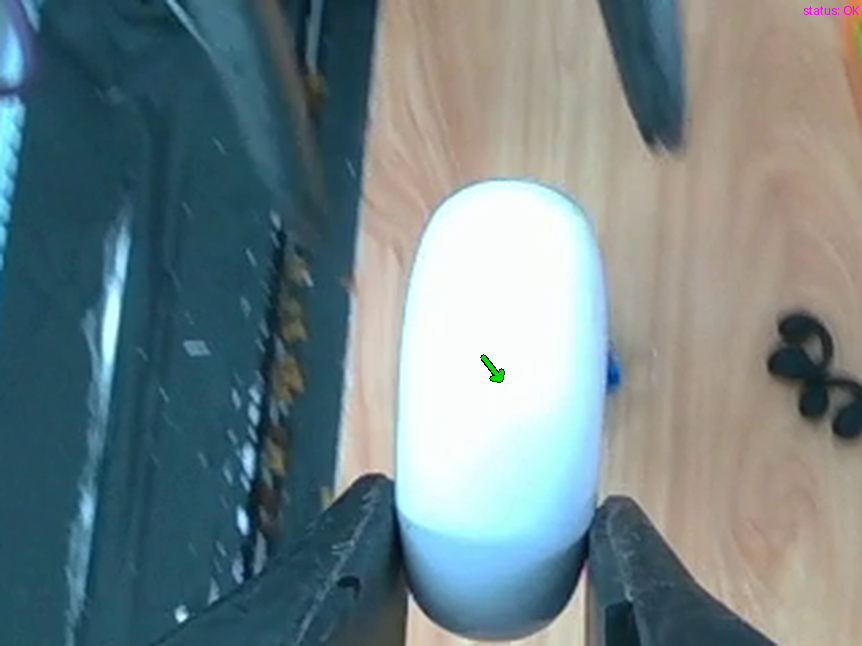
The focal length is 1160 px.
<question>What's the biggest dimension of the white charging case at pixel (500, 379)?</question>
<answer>about 0.050 metres</answer>
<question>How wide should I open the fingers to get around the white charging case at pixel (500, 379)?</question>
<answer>about 0.022 metres</answer>
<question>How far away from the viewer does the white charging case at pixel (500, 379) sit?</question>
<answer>about 0.118 metres</answer>
